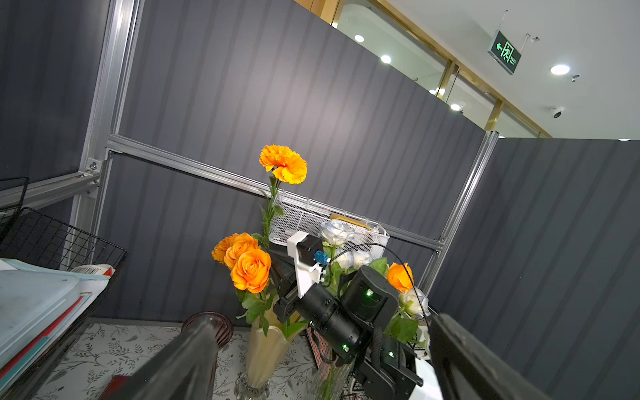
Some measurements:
Q1. Edge to edge, how wide is the orange rose at 250,272 in centimetres?
A1. 5.9 centimetres

Q2. Estimate the real-world distance between the orange rose at 250,272 and the small marigold at 278,157. Measure in centimetres.
A2. 18.5 centimetres

Q3. i need the depth for the orange rose at 250,272
Measure in centimetres.
A3. 37.0 centimetres

